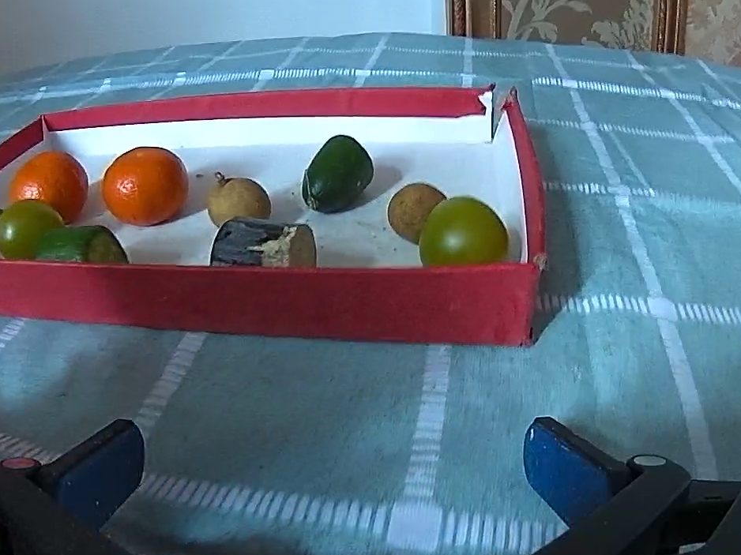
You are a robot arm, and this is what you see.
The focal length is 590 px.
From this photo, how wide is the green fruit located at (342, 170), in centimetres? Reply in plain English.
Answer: Edge to edge, the green fruit located at (342, 170) spans 2.8 centimetres.
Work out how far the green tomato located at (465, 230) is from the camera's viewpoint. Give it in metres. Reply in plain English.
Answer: The green tomato located at (465, 230) lies at roughly 0.206 metres from the camera.
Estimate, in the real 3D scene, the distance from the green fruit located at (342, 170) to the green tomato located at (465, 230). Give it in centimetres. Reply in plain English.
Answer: As the crow flies, the green fruit located at (342, 170) to the green tomato located at (465, 230) is 8.6 centimetres.
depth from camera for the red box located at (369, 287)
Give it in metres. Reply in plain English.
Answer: The red box located at (369, 287) has a depth from the camera of 0.185 metres.
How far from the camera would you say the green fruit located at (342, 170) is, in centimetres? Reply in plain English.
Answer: The camera sees the green fruit located at (342, 170) at a depth of 27.2 centimetres.
